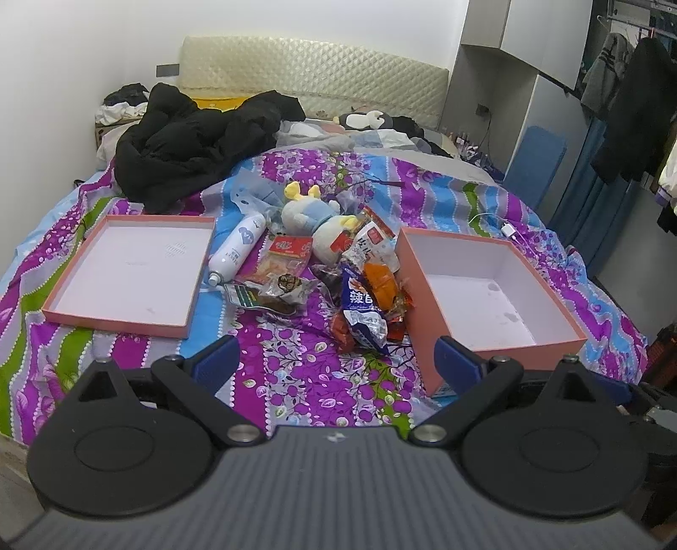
Estimate the camera's range to the blue chair at x=538, y=169. Answer: 1679 mm
Between the deep empty pink box at x=487, y=296 and the shallow pink box lid at x=127, y=271, which is further from where the shot was taken? Answer: the deep empty pink box
Quick one: depth of the black jacket at x=199, y=144? Answer: 860 mm
Depth of the plush toy at x=317, y=220 from the viewer? Answer: 683 mm
Less than 770 mm from the camera: is that where pixel x=225, y=9 is? Return a boolean. Answer: false
Need the closer of the white bottle at x=237, y=250 and pixel x=419, y=498 to the camera. Answer: pixel x=419, y=498
Range to pixel x=297, y=169? Answer: 851 mm
Does pixel x=381, y=490 or pixel x=328, y=105 sit farther from the camera? Answer: pixel x=328, y=105
